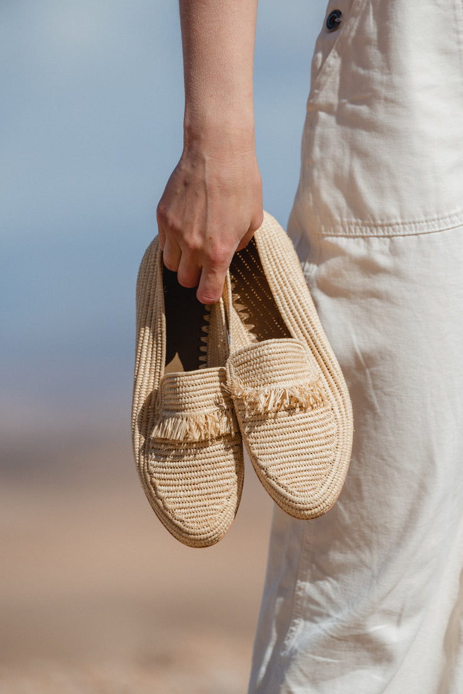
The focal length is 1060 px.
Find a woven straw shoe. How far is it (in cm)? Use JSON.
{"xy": [286, 377], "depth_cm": 84.4}
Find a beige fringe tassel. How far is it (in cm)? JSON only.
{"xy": [278, 396], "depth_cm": 83.5}
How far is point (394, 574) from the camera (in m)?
0.92
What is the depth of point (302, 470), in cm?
83.9
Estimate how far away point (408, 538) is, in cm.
91.7
